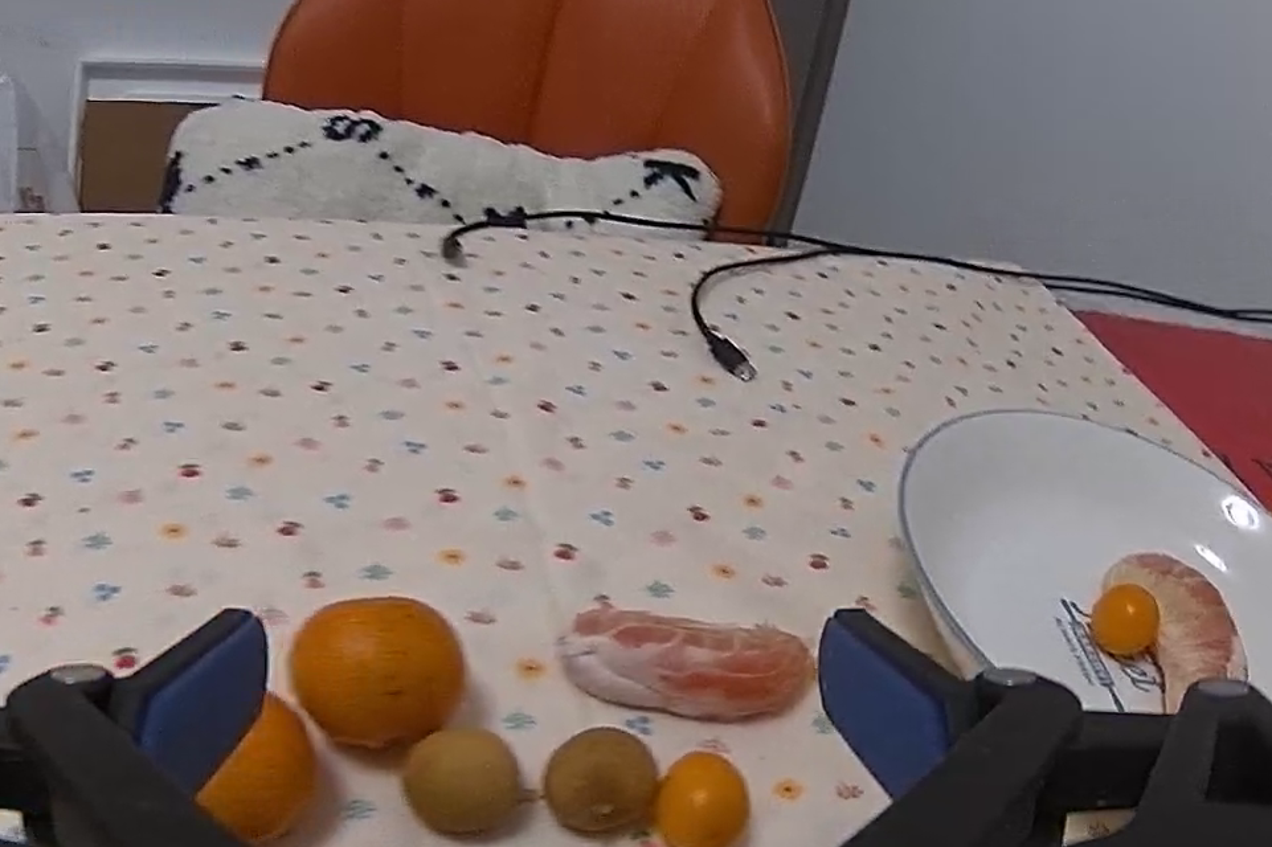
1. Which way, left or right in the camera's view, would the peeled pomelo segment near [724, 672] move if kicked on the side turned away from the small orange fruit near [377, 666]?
left
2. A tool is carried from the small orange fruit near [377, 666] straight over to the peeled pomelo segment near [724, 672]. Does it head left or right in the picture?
right
